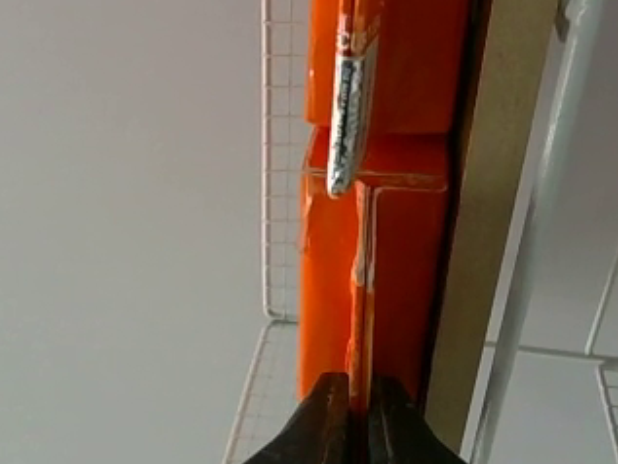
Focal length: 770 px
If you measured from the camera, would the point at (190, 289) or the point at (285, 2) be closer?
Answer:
the point at (285, 2)
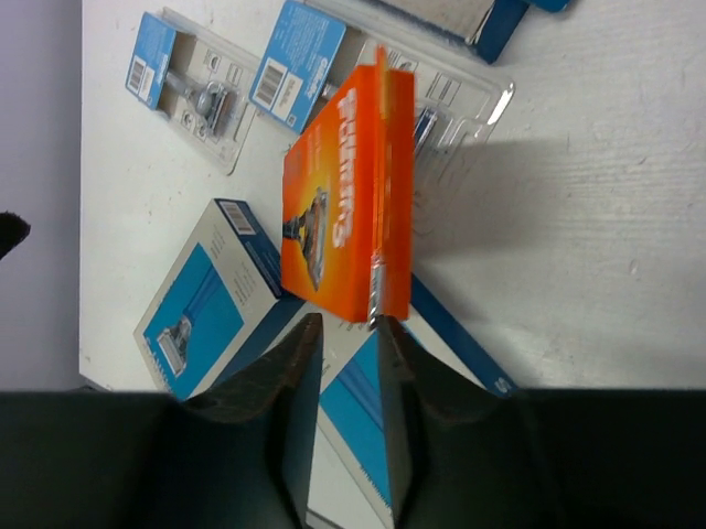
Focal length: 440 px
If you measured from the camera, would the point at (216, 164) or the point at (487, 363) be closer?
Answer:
the point at (487, 363)
